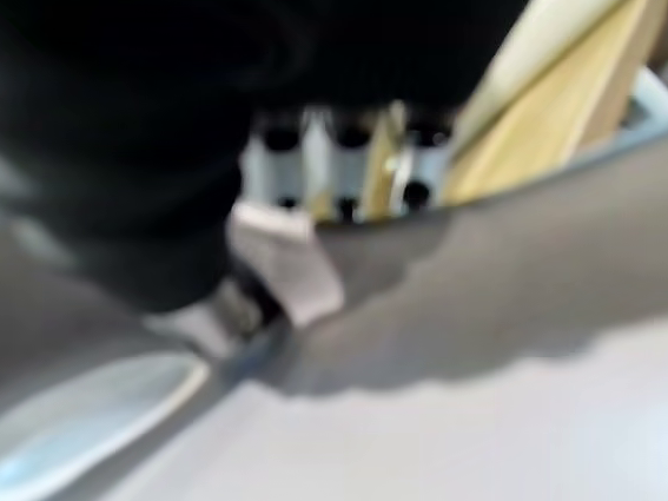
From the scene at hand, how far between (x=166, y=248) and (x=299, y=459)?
7.5 centimetres

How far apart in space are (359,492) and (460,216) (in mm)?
99

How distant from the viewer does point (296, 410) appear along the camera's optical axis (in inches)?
4.76

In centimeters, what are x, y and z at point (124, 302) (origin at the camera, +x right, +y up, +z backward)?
(-4.7, -1.2, -8.2)

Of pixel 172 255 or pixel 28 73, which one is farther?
pixel 172 255

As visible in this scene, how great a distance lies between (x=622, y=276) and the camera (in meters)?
0.120

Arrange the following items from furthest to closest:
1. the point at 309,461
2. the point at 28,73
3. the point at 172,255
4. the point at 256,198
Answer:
the point at 256,198, the point at 309,461, the point at 172,255, the point at 28,73

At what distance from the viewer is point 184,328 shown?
95mm

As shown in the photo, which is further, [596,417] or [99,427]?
[99,427]

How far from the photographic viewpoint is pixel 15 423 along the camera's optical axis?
12.3cm

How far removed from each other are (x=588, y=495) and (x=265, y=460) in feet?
0.276

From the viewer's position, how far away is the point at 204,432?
115 millimetres

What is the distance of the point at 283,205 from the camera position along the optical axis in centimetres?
12.7

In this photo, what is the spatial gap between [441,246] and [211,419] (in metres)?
0.100

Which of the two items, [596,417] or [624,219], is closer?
[596,417]

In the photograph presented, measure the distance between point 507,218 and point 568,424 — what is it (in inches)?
2.84

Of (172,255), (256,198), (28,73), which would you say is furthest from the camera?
(256,198)

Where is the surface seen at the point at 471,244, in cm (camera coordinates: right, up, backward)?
(5.1, 0.2, -13.9)

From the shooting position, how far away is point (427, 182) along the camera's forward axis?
126mm

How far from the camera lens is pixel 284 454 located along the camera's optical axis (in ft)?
0.360

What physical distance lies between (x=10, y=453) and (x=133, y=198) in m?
0.127

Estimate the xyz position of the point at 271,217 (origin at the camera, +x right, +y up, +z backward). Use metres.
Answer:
(-0.021, 0.011, -0.127)

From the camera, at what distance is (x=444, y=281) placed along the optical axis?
137 millimetres
